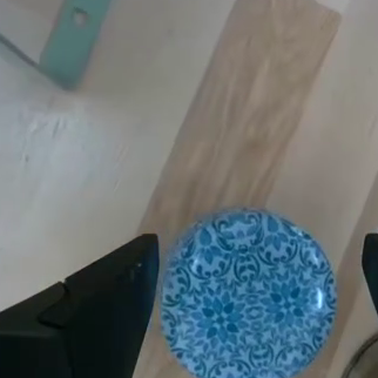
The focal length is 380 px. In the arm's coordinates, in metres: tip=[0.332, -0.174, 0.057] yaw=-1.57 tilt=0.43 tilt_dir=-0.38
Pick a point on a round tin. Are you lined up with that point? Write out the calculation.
Round tin: at (249, 299)
Where the gripper would land: (247, 246)
Offset right in the picture ≈ 0.000 m
Offset up in the picture ≈ -0.019 m
Picture right, in the arm's axes = (cos(yaw), sin(yaw)) = (cos(-1.57), sin(-1.57)) = (0.001, -1.000)
Picture up, in the arm's axes = (-sin(yaw), cos(yaw)) = (1.000, 0.001)
Move = offset right × picture right + offset up × picture up = 0.000 × (0.001, -1.000) + (-0.019) × (1.000, 0.001) = (-0.019, 0.000) m
New position = tip + move = (0.332, -0.174) + (-0.019, 0.000) = (0.313, -0.174) m
Distance to move = √((-0.019)² + 0.000²) = 0.019 m
Lined up (within 0.02 m)? 0.019 < 0.02, so yes
